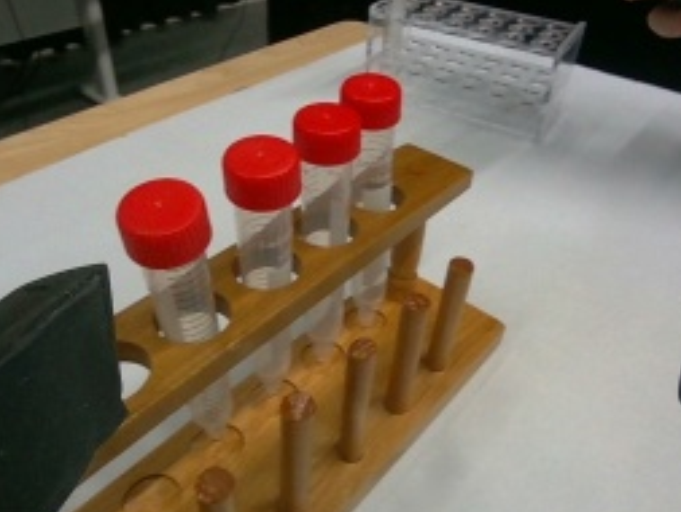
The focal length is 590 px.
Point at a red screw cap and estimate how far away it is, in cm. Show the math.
Position in the image: (160, 216)
Edge pixels: (152, 181), (176, 266)
Size in the image = sqrt((176 - 152)**2 + (266 - 181)**2) = 88 px
Actual size ~ 2.2 cm
Distance from the camera = focal length * actual size / size in the image = 590 * 2.2 / 88 = 14.8 cm
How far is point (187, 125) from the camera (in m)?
0.448
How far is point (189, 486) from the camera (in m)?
0.206
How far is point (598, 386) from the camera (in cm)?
27.0
